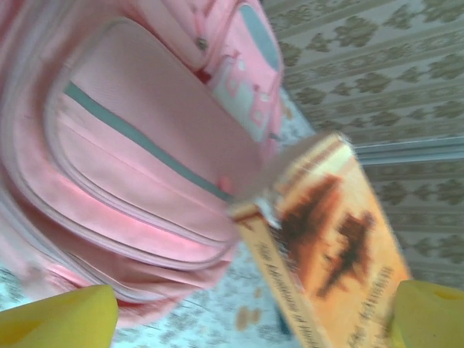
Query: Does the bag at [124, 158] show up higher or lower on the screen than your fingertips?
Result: higher
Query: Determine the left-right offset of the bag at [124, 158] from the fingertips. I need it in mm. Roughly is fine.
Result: left by 102 mm
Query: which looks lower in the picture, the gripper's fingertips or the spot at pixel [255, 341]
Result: the spot at pixel [255, 341]
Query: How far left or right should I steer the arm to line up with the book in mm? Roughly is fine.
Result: right by 31 mm
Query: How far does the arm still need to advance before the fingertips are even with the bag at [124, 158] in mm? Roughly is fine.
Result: 155 mm
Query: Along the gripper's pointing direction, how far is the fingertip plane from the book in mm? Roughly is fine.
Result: 74 mm
